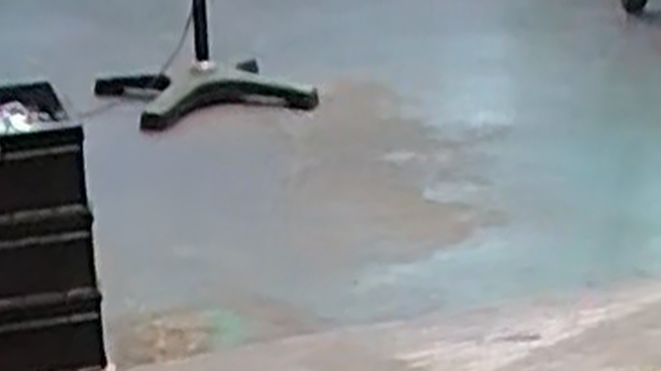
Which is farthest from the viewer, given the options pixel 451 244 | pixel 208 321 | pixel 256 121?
pixel 256 121

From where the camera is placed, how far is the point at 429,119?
249.8 centimetres

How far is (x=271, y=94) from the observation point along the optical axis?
2.639 m

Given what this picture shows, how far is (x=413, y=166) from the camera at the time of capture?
7.669 ft

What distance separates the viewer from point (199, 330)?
1741mm

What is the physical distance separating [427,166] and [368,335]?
100.6 centimetres

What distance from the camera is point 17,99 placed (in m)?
1.477

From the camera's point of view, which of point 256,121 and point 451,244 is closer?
point 451,244

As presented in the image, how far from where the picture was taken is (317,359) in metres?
1.227

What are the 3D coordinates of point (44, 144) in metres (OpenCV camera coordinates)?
(-0.317, -0.045, 1.288)

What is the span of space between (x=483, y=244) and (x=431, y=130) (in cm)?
39.7

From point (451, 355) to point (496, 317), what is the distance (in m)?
0.085

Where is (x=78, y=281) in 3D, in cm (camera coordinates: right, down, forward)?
(-29.3, 11.2, 135.0)

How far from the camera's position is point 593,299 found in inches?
53.34

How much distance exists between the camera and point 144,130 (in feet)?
8.843

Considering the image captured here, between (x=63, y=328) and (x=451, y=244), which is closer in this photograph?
(x=63, y=328)

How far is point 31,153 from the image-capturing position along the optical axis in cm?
128.3

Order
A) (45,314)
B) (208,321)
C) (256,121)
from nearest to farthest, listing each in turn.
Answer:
(45,314)
(208,321)
(256,121)

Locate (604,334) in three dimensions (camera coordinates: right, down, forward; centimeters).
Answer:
(29.7, 16.1, 127.4)

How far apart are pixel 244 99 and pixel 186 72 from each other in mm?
191

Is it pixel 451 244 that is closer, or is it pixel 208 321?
pixel 208 321

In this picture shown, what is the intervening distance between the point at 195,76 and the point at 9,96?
127.3cm

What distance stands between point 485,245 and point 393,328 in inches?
28.13
